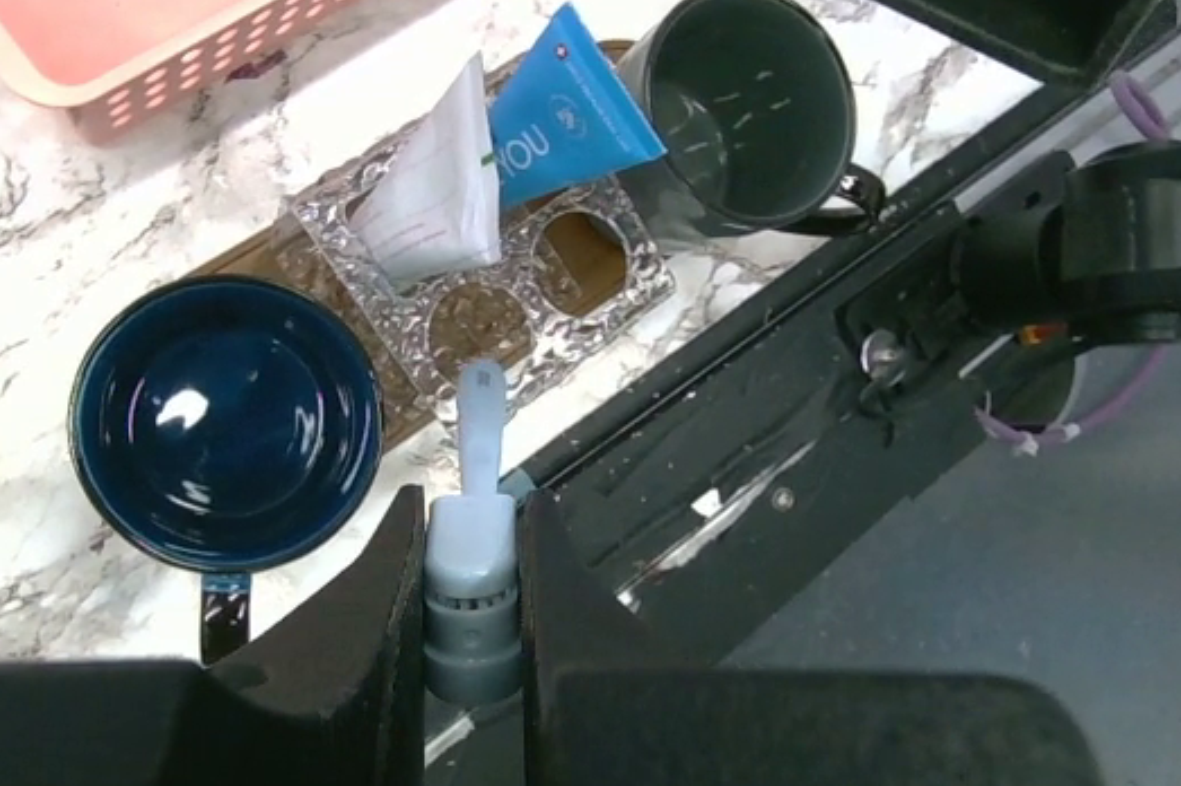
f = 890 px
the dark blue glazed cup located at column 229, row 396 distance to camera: 34 centimeters
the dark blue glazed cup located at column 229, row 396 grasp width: 9 centimeters
